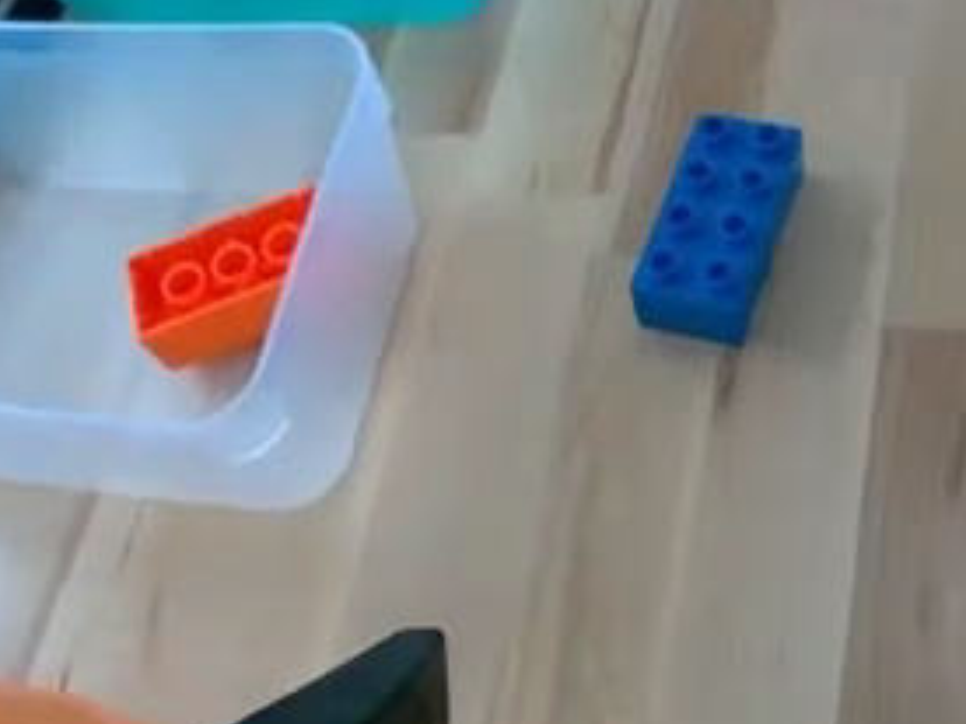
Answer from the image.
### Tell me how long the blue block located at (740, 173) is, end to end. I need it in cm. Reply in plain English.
Tip to tip, the blue block located at (740, 173) measures about 6.5 centimetres.

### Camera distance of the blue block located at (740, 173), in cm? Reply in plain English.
The distance from the camera to the blue block located at (740, 173) is 31.5 centimetres.

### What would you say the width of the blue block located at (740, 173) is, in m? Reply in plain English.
From the image, the width of the blue block located at (740, 173) is estimated at 0.033 metres.

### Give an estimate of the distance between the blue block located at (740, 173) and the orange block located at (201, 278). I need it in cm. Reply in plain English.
The real-world distance between the blue block located at (740, 173) and the orange block located at (201, 278) is approximately 15.9 centimetres.

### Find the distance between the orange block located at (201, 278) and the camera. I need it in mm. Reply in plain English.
The range from the camera to the orange block located at (201, 278) is 331 millimetres.

